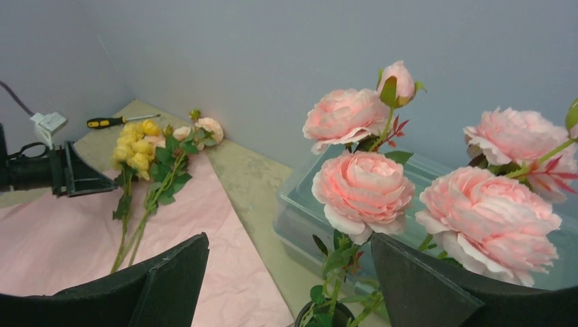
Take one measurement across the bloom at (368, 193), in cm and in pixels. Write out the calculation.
True size ≈ 6.6 cm
Opposite edges: (326, 218), (403, 174)
Size in pixels = √((403 − 326)² + (218 − 174)²) = 89 px
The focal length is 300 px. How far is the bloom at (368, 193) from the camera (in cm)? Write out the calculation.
Distance from the camera = focal length × true size / size in pixels = 300 × 6.6 / 89 = 22.2 cm
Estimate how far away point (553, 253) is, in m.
0.160
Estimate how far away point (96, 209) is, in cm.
68.0
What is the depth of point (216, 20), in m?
0.543
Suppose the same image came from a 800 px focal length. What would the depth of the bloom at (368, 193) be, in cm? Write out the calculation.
Distance from the camera = focal length × true size / size in pixels = 800 × 6.6 / 89 = 59.3 cm
